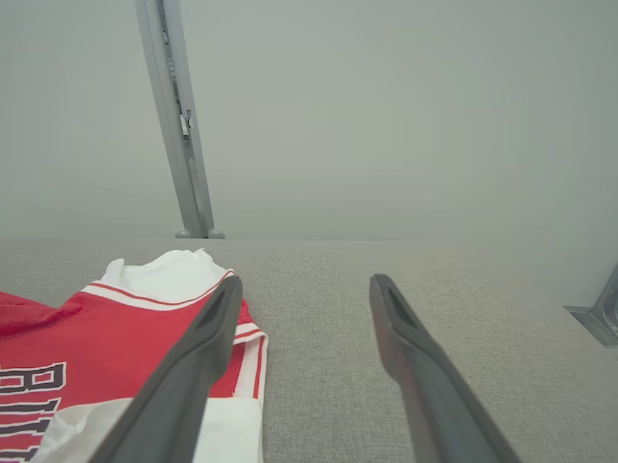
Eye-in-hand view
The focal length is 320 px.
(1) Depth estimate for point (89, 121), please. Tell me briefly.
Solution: In camera coordinates, point (89, 121) has a depth of 0.65 m.
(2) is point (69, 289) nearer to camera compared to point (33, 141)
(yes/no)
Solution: yes
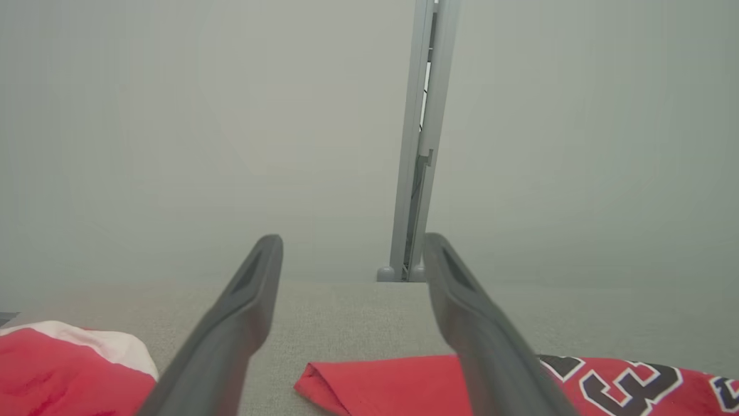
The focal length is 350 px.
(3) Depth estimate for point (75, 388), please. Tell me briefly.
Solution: In camera coordinates, point (75, 388) has a depth of 0.25 m.
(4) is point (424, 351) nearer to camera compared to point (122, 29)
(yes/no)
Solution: yes
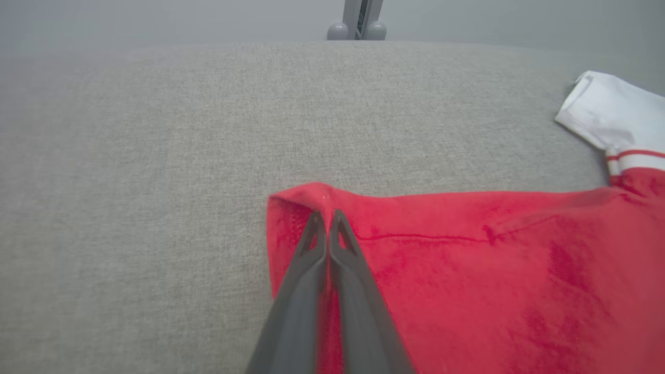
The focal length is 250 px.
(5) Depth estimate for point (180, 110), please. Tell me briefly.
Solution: In camera coordinates, point (180, 110) has a depth of 0.16 m.
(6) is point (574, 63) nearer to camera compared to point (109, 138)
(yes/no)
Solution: no
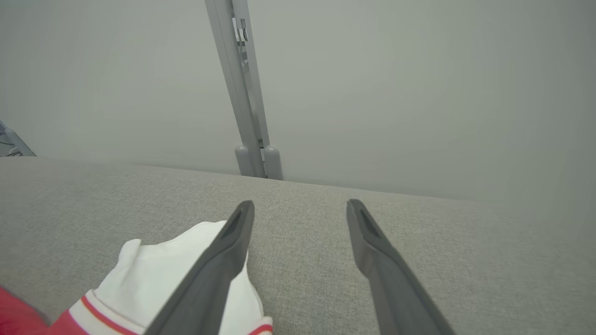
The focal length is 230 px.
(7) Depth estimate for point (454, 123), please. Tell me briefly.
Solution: In camera coordinates, point (454, 123) has a depth of 0.40 m.
